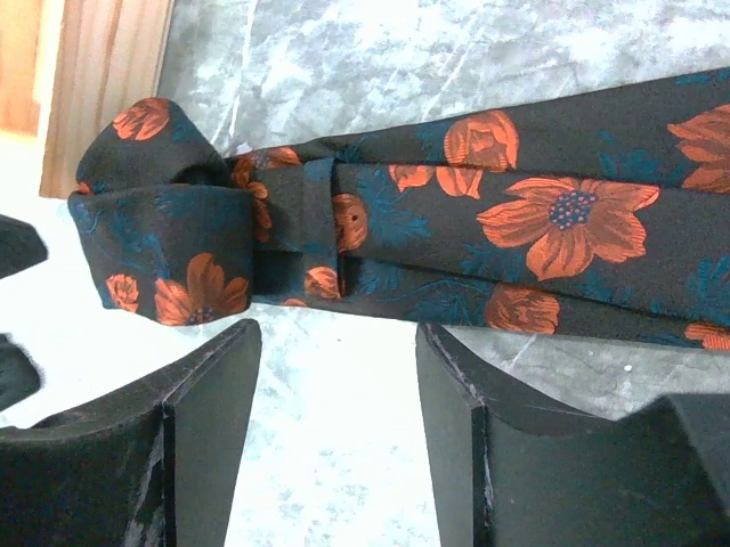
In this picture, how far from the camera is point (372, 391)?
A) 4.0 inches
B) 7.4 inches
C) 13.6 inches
B
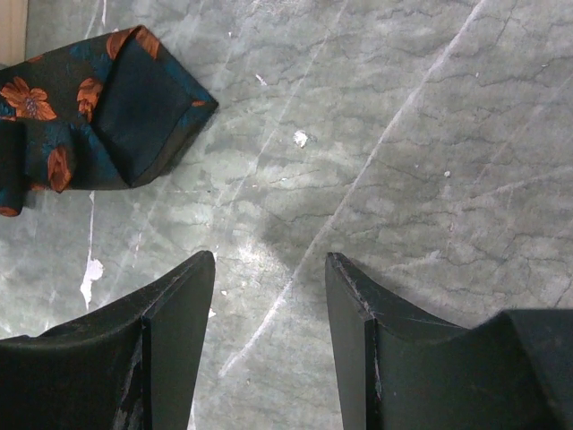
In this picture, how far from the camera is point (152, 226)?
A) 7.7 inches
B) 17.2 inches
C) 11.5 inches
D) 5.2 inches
A
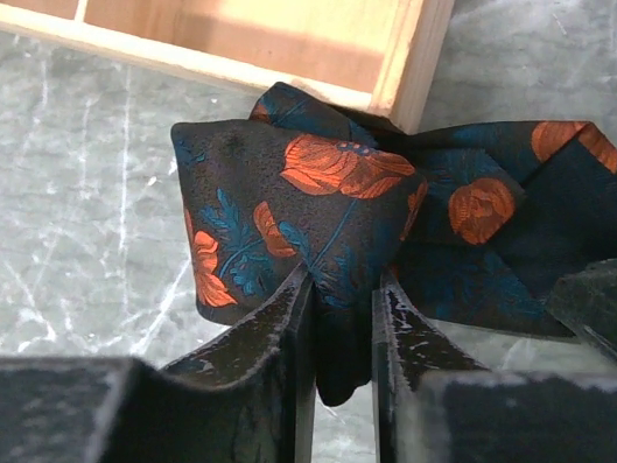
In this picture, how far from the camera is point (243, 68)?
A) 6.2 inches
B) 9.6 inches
A
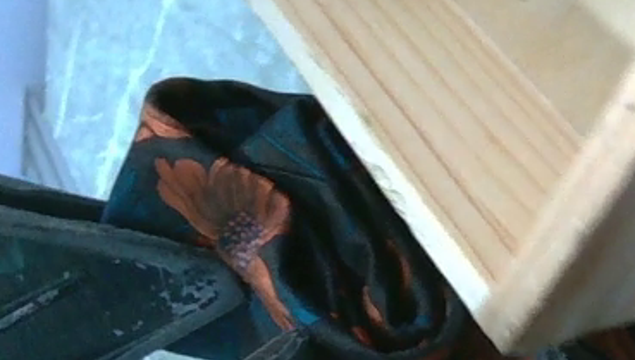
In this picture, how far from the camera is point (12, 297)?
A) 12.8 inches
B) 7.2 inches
B
